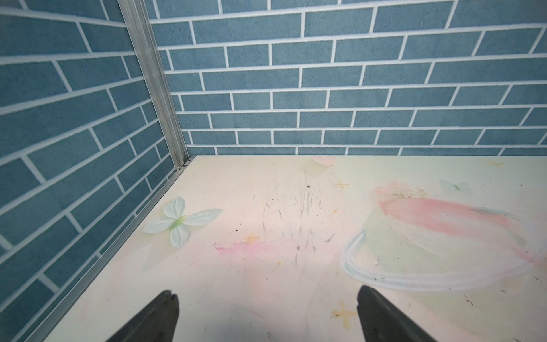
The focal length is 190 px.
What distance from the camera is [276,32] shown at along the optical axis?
357mm

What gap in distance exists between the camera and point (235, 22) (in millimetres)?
356

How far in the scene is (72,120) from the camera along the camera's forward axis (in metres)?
0.267

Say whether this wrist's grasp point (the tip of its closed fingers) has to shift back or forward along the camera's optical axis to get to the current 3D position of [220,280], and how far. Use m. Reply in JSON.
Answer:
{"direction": "forward", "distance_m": 0.127}

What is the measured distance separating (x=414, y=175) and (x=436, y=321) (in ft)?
0.829

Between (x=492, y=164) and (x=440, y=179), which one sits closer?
(x=440, y=179)

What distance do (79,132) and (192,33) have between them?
0.258 meters

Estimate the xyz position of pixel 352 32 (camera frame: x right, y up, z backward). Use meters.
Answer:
(0.153, 0.254, -0.344)

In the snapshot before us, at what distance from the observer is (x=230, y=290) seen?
0.693 ft

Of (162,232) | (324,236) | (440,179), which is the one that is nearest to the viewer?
(324,236)

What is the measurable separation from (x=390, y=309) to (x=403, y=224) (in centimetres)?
24.4

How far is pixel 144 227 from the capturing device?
0.291m

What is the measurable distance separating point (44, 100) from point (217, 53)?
0.894 feet

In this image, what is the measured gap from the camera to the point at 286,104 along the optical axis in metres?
0.425

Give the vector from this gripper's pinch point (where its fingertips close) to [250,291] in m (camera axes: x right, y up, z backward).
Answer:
(-0.018, -0.060, -0.114)

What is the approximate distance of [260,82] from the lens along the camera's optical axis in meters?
0.407

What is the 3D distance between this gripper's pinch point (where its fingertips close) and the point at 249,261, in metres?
0.152

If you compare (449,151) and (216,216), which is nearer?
(216,216)

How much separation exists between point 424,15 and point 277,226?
409 mm

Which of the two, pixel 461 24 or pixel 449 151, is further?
pixel 449 151

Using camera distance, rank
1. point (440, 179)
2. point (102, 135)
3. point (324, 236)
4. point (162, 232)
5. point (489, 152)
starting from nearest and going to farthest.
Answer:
point (324, 236), point (162, 232), point (102, 135), point (440, 179), point (489, 152)

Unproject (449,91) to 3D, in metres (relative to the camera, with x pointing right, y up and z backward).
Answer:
(0.355, 0.168, -0.374)

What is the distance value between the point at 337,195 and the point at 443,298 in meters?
0.172

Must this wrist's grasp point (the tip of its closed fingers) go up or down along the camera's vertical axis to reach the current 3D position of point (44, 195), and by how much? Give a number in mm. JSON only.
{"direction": "up", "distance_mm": 36}

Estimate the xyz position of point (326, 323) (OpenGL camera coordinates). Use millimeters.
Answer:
(57, -124, -182)

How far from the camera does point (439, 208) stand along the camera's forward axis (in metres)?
0.292

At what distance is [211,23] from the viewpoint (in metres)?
0.360
